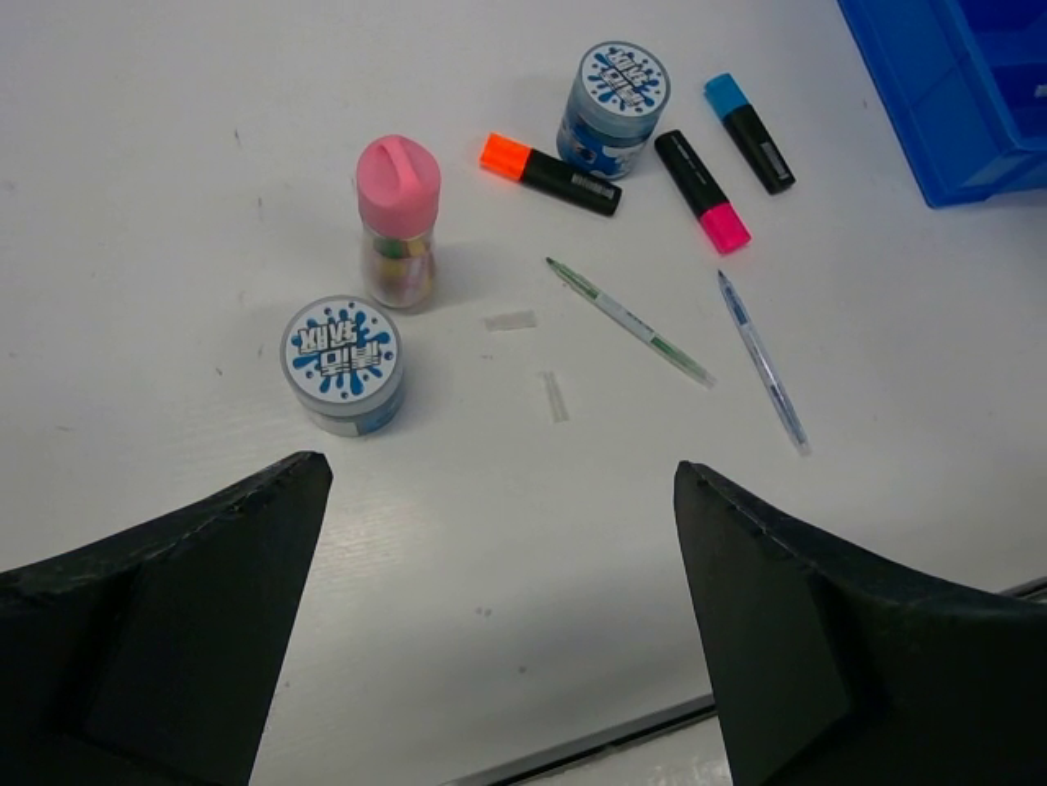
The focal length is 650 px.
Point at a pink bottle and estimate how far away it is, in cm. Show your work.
Location: (398, 172)
Opposite edges: (363, 221), (434, 221)
Span in the image = 434 - 363 = 71 px
Physical span ≈ 3.6 cm
Distance from the camera = focal length × physical span / span in the image = 650 × 3.6 / 71 = 33.0 cm
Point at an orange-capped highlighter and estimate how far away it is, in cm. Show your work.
Location: (517, 162)
Opposite edges: (485, 148), (617, 203)
Span in the image = √((617 - 485)² + (203 - 148)²) = 143 px
Physical span ≈ 10.1 cm
Distance from the camera = focal length × physical span / span in the image = 650 × 10.1 / 143 = 45.9 cm
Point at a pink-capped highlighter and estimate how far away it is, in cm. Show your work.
Location: (710, 205)
Opposite edges: (665, 134), (737, 248)
Span in the image = √((737 - 665)² + (248 - 134)²) = 135 px
Physical span ≈ 10.4 cm
Distance from the camera = focal length × physical span / span in the image = 650 × 10.4 / 135 = 50.1 cm
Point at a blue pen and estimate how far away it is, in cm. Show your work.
Location: (736, 307)
Opposite edges: (719, 272), (806, 453)
Span in the image = √((806 - 719)² + (453 - 272)²) = 201 px
Physical span ≈ 14.3 cm
Distance from the camera = focal length × physical span / span in the image = 650 × 14.3 / 201 = 46.2 cm
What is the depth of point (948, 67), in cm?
48.1
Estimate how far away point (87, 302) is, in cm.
39.2
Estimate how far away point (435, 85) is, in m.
0.478
